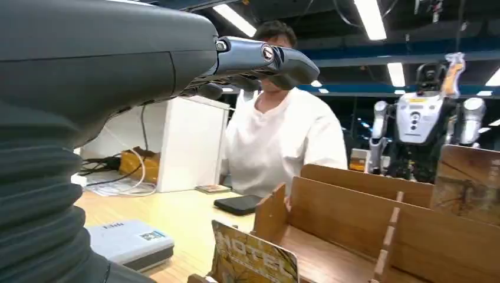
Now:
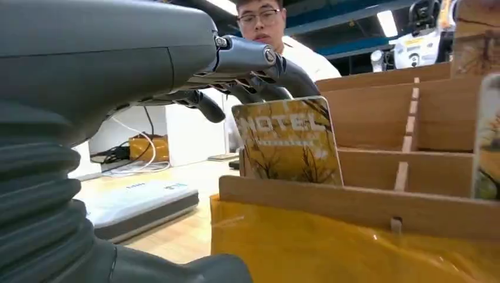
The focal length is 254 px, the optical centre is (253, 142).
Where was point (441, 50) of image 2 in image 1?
[442, 115]
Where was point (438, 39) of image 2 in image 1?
[441, 103]
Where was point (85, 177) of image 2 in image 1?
hidden
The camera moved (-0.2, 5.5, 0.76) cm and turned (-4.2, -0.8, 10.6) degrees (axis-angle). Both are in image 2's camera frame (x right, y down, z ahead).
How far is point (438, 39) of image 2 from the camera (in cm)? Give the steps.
Same point in image 1: (441, 103)
Lens distortion: small
Without the rotation = (441, 103) rotated by (4.2, 0.8, -10.6) degrees = (438, 48)
Parallax in y = 48 − 39 = 9 px, too small to triangulate
Depth by eye ≈ 149.1 cm
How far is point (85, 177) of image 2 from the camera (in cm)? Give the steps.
Same point in image 1: hidden, so can't triangulate
Depth by eye ≈ 50.2 cm
